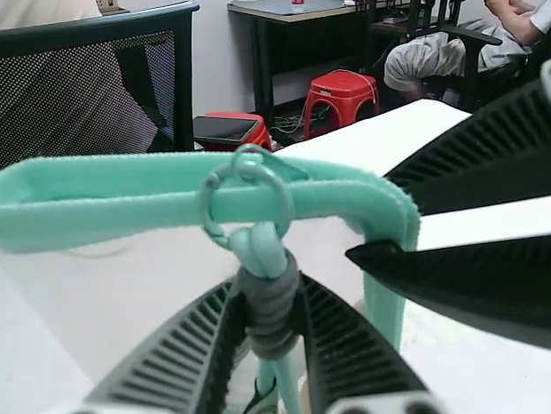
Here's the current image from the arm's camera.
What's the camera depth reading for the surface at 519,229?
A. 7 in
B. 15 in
B. 15 in

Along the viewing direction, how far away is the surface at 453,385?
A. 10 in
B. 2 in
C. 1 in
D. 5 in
A. 10 in

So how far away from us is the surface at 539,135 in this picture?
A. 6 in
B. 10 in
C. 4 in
C. 4 in

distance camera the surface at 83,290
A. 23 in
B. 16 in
B. 16 in

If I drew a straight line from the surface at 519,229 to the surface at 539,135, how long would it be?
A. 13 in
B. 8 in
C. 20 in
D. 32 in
A. 13 in

